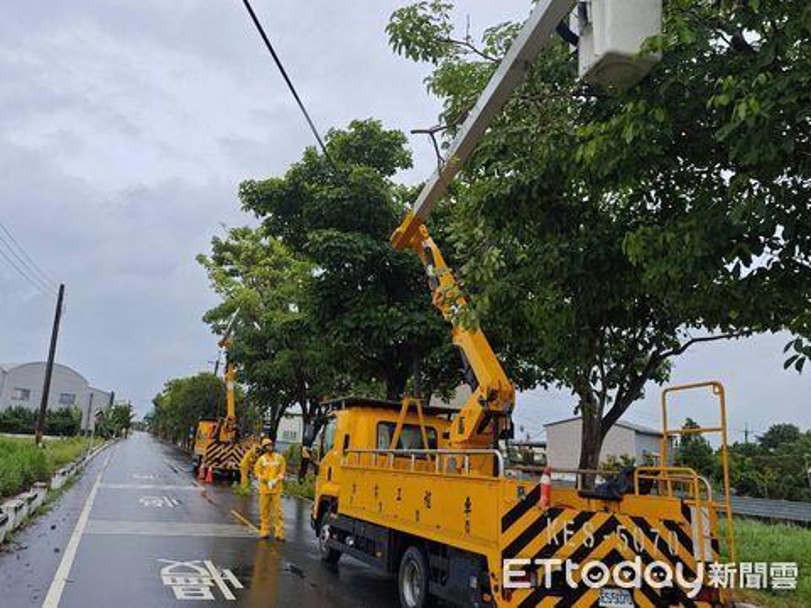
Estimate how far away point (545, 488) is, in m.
6.355
